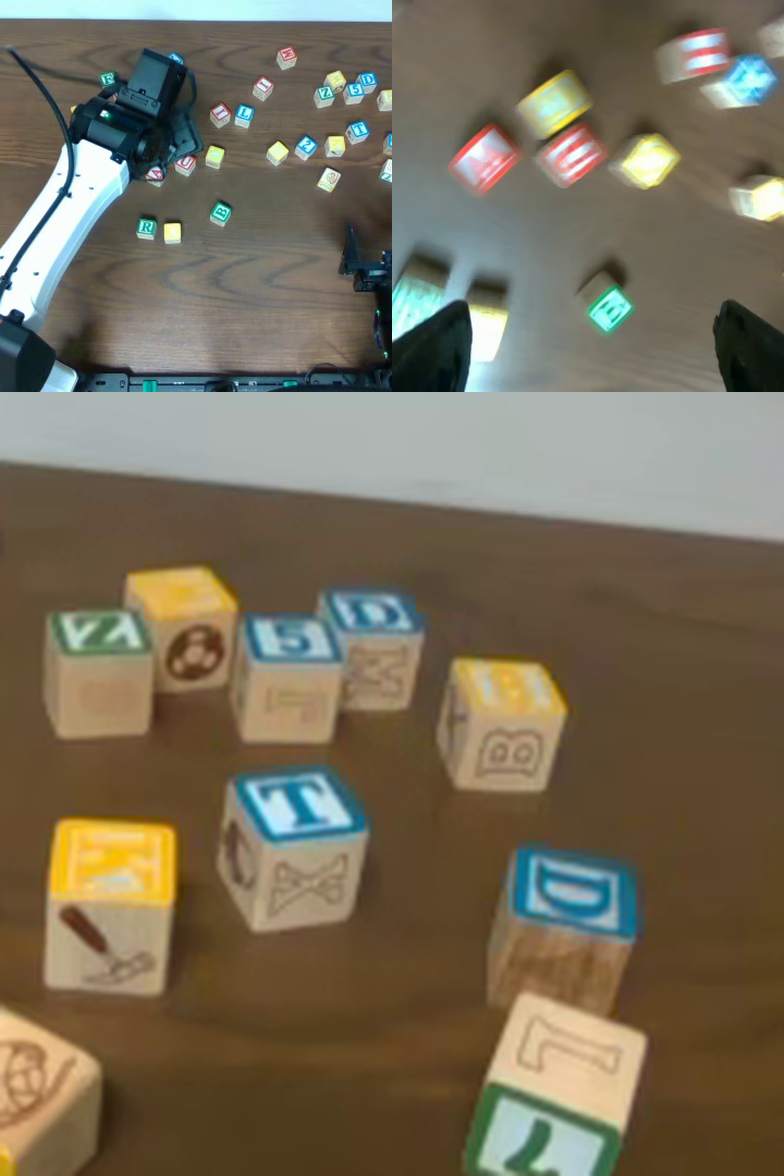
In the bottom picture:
Of point 129,906 and point 374,920, the one farther from the camera is point 374,920.
Measured from the camera, point 362,1153 is 315 mm away.
Relative to the camera, point 311,894 sits at a depth of 368 mm.
